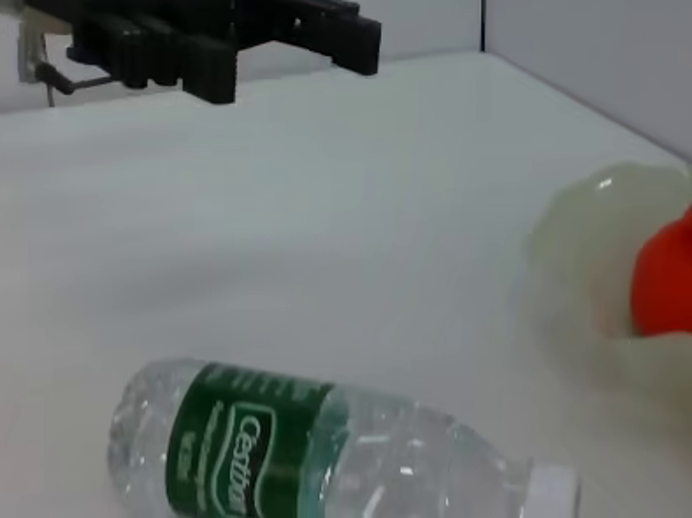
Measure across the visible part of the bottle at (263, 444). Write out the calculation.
Physical size ≈ 14.5 cm
Opposite edges: (109, 444), (487, 444)
Size in the image = 487 − 109 = 378 px
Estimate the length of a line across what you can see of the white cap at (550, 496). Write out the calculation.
Physical size ≈ 1.8 cm
Opposite edges: (526, 496), (578, 496)
Size in the image = 578 − 526 = 52 px
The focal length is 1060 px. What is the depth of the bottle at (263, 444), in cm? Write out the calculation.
Distance = focal length × physical size ÷ size in the image = 1060 × 14.5 ÷ 378 = 40.7 cm
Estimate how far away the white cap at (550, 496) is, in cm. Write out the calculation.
Distance = focal length × physical size ÷ size in the image = 1060 × 1.8 ÷ 52 = 36.7 cm
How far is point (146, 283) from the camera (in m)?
0.615
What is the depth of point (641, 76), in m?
0.810
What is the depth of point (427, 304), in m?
0.587
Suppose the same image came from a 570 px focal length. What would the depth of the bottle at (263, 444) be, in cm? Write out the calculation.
Distance = focal length × physical size ÷ size in the image = 570 × 14.5 ÷ 378 = 21.9 cm
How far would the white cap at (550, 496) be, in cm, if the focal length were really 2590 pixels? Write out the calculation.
Distance = focal length × physical size ÷ size in the image = 2590 × 1.8 ÷ 52 = 89.7 cm
